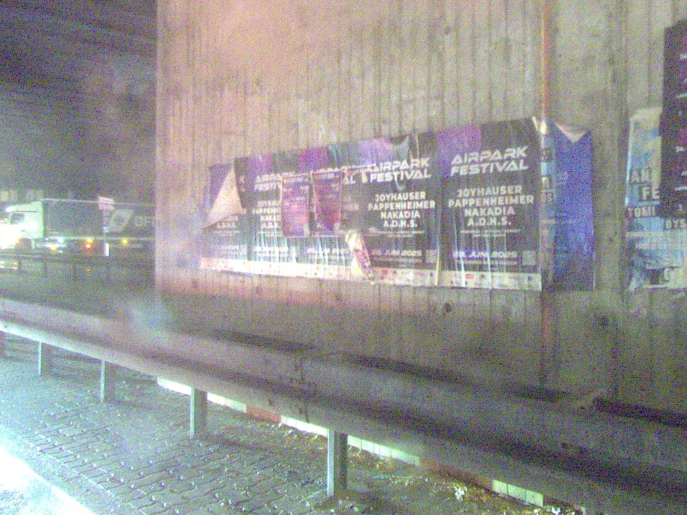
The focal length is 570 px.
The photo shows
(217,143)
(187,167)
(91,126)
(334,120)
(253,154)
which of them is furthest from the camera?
(91,126)

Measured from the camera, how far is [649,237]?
2.34 metres

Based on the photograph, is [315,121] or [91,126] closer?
[315,121]

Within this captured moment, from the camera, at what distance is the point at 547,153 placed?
8.74 feet

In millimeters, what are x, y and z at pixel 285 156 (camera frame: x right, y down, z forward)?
(-400, -690, 3983)

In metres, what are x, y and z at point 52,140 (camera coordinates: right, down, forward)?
(-10.66, -4.23, 21.76)

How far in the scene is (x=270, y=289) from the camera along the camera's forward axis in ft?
13.4

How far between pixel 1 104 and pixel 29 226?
3303cm

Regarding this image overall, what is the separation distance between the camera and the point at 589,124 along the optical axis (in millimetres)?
2551

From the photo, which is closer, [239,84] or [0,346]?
[239,84]

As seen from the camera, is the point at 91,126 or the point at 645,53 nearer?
the point at 645,53

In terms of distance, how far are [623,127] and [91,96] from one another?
1575 centimetres

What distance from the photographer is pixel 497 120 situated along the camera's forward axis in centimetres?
281

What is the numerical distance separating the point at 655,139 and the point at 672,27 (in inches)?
17.7

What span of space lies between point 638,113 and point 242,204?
2822mm

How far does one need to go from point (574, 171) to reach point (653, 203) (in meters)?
0.40

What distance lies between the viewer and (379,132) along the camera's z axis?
337 cm

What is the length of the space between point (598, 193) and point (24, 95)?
54.1 ft

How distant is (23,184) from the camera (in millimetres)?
59162

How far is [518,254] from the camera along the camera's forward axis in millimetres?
2748

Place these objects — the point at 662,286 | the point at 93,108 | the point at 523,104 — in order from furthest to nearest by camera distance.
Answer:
the point at 93,108
the point at 523,104
the point at 662,286

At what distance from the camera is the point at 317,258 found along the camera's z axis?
3.73 meters

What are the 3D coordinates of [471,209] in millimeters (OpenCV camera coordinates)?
(677, -246, 2941)
